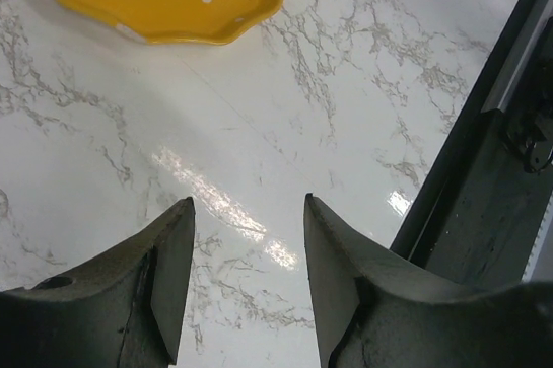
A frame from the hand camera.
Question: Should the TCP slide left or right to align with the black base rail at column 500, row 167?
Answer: right

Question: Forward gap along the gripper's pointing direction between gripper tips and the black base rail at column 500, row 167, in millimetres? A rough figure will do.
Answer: 163 millimetres

